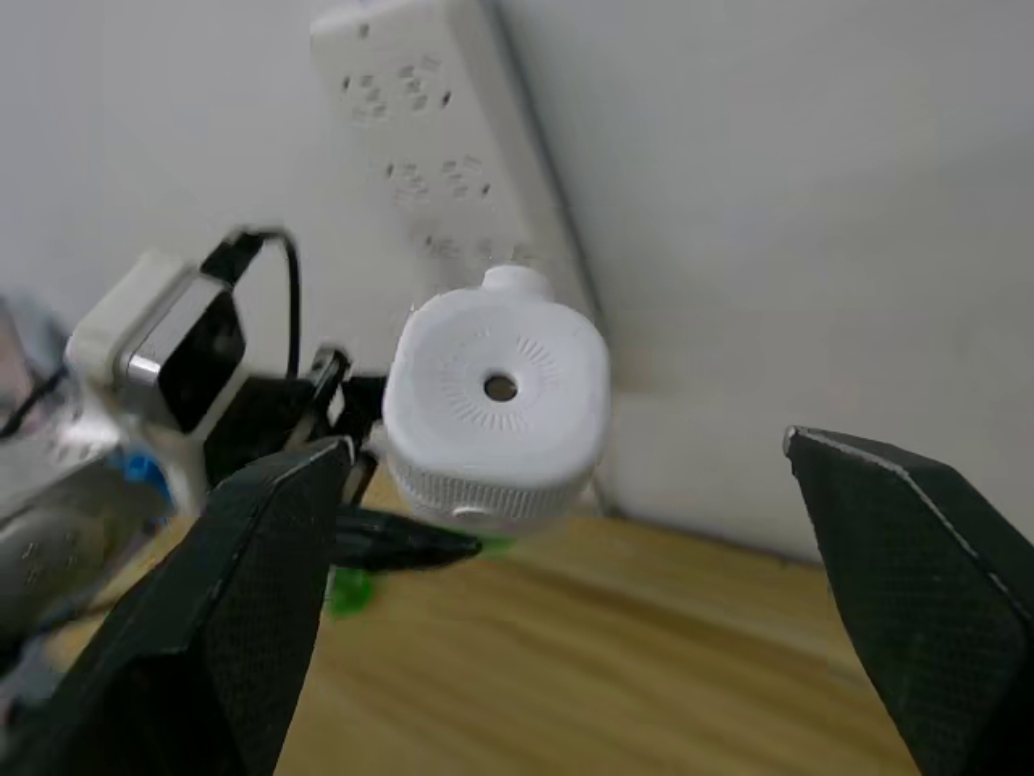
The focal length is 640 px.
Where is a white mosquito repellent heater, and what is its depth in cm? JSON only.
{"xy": [496, 396], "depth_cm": 15.1}
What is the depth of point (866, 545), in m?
0.082
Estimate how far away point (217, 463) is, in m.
0.240
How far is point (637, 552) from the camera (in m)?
0.435
